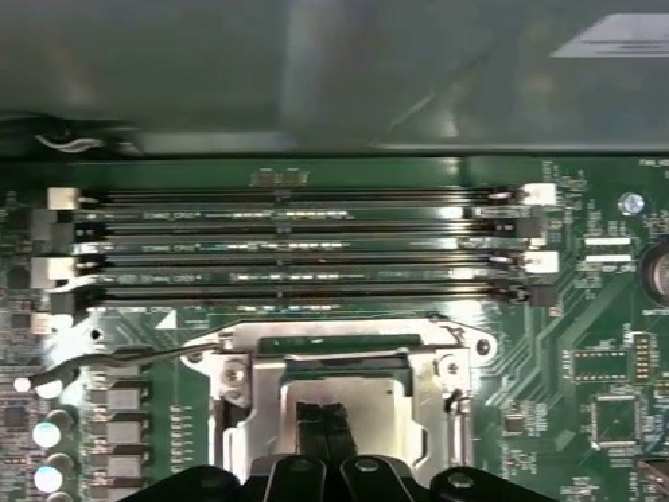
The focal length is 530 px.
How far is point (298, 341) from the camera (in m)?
0.172
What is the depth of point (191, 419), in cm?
17.1
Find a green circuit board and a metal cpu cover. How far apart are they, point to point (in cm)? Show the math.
Green circuit board: pixel (599, 381), depth ≈ 17.6 cm
Metal cpu cover: pixel (413, 388), depth ≈ 16.7 cm
Gap across the image ≈ 6.5 cm
Depth gap = 17.6 - 16.7 = 0.9 cm
Distance = √(gap across the image² + depth gap²) = √(6.5² + 0.9²) = 6.6 cm
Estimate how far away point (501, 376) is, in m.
0.175
